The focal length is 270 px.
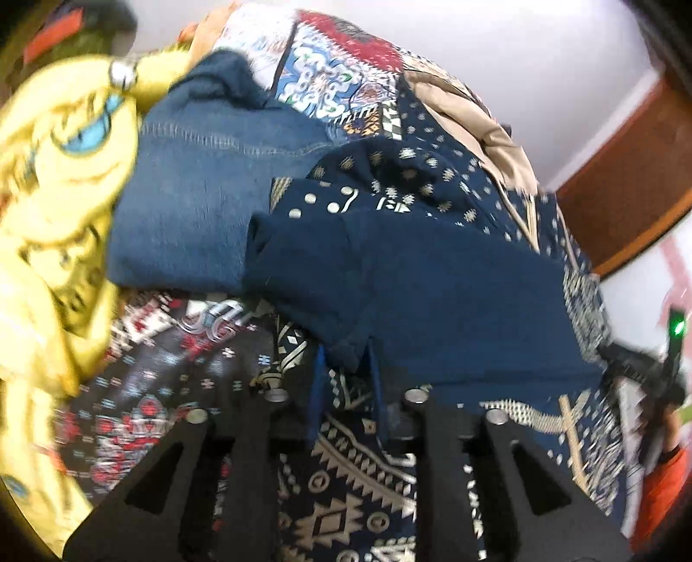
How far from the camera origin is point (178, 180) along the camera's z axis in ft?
0.521

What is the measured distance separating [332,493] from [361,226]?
0.468ft

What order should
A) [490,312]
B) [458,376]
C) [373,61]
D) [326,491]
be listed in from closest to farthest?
[326,491]
[458,376]
[490,312]
[373,61]

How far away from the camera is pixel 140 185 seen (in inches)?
5.53

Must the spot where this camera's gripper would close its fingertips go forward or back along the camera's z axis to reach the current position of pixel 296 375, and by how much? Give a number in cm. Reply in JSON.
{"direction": "back", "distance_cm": 4.3}

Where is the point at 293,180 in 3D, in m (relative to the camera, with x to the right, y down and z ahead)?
(-0.037, -0.068, 0.174)

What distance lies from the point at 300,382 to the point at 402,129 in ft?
1.057

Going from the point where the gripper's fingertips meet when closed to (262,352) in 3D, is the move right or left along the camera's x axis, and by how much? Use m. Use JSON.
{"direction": "left", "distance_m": 0.045}

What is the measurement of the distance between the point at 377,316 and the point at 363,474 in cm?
8.2

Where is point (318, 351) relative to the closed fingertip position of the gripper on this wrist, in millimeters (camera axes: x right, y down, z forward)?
(-11, -6, -27)

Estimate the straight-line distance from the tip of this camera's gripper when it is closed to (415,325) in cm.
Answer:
3.9

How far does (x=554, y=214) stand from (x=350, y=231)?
0.860 ft

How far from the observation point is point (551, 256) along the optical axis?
0.773ft

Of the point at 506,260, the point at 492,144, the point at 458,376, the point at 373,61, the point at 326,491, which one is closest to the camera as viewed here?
the point at 326,491

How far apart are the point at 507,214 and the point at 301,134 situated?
0.781 feet

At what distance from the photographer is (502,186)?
25.1 centimetres

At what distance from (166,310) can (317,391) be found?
135mm

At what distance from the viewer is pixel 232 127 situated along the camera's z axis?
21.5 cm

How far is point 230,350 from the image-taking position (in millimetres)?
135

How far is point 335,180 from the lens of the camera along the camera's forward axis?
18.5 cm

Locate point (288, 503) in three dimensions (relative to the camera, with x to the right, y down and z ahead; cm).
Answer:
(-2.6, 10.2, 8.6)

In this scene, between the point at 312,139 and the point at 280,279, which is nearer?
the point at 280,279

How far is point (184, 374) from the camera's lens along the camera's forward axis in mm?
130

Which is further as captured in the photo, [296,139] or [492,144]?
[492,144]

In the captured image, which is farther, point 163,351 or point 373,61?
point 373,61

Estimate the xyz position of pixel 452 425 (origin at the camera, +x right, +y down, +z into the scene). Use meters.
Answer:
(0.030, 0.041, 0.062)

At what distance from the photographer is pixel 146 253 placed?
135 mm
